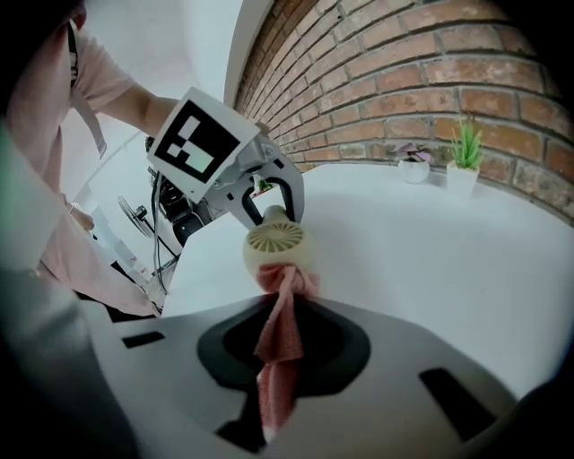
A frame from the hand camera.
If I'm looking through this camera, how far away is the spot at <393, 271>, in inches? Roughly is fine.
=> 4
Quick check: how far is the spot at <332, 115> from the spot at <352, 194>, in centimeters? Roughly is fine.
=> 33
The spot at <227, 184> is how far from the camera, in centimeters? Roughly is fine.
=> 13
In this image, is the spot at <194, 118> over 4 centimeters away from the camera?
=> yes
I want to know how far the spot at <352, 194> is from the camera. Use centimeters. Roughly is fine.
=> 25
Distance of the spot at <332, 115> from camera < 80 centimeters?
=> yes
